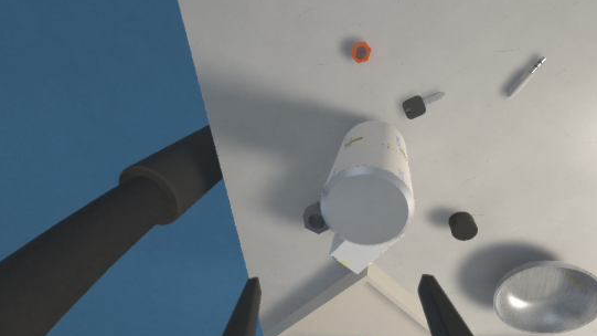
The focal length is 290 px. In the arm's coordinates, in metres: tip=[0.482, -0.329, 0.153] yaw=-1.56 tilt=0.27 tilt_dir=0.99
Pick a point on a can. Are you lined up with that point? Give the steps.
Can: pixel (370, 186)
Where the gripper would land: (357, 187)
Error right in the image ≈ 0.008 m
Error up in the image ≈ 0.002 m
Image right, in the arm's axes = (cos(yaw), sin(yaw)) = (cos(-1.56), sin(-1.56)) = (0.011, -1.000)
Image up, in the arm's axes = (-sin(yaw), cos(yaw)) = (1.000, 0.011)
Move = error right × image right + error up × image up = 0.008 × (0.011, -1.000) + 0.002 × (1.000, 0.011) = (0.002, -0.008) m
Target = tip + move = (0.482, -0.329) + (0.002, -0.008) = (0.484, -0.337) m
Length of the move = √(0.002² + (-0.008)²) = 0.008 m
Lined up (within 0.02 m)? 0.008 < 0.02, so yes
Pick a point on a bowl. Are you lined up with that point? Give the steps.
Bowl: pixel (549, 298)
Where the gripper would land: (357, 187)
Error right in the image ≈ 0.223 m
Error up in the image ≈ -0.186 m
Image right, in the arm's axes = (cos(yaw), sin(yaw)) = (cos(-1.56), sin(-1.56)) = (0.011, -1.000)
Image up, in the arm's axes = (-sin(yaw), cos(yaw)) = (1.000, 0.011)
Move = error right × image right + error up × image up = 0.223 × (0.011, -1.000) + (-0.186) × (1.000, 0.011) = (-0.184, -0.225) m
Target = tip + move = (0.482, -0.329) + (-0.184, -0.225) = (0.298, -0.554) m
Length of the move = √((-0.184)² + (-0.225)²) = 0.291 m
Lined up (within 0.02 m)? 0.291 ≥ 0.02, so no
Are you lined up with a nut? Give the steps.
Nut: pixel (367, 52)
Where the gripper would land: (357, 187)
Error right in the image ≈ -0.005 m (measured in the arm's xy plane; from this camera angle, the point appears right of the landing spot)
Error up in the image ≈ 0.076 m
Image right, in the arm's axes = (cos(yaw), sin(yaw)) = (cos(-1.56), sin(-1.56)) = (0.011, -1.000)
Image up, in the arm's axes = (-sin(yaw), cos(yaw)) = (1.000, 0.011)
Move = error right × image right + error up × image up = -0.005 × (0.011, -1.000) + 0.076 × (1.000, 0.011) = (0.076, 0.006) m
Target = tip + move = (0.482, -0.329) + (0.076, 0.006) = (0.558, -0.323) m
Length of the move = √(0.076² + 0.006²) = 0.076 m
Lined up (within 0.02 m)? 0.076 ≥ 0.02, so no
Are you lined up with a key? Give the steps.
Key: pixel (419, 104)
Where the gripper would land: (357, 187)
Error right in the image ≈ 0.045 m
Error up in the image ≈ 0.032 m
Image right, in the arm's axes = (cos(yaw), sin(yaw)) = (cos(-1.56), sin(-1.56)) = (0.011, -1.000)
Image up, in the arm's axes = (-sin(yaw), cos(yaw)) = (1.000, 0.011)
Move = error right × image right + error up × image up = 0.045 × (0.011, -1.000) + 0.032 × (1.000, 0.011) = (0.032, -0.045) m
Target = tip + move = (0.482, -0.329) + (0.032, -0.045) = (0.514, -0.374) m
Length of the move = √(0.032² + (-0.045)²) = 0.055 m
Lined up (within 0.02 m)? 0.055 ≥ 0.02, so no
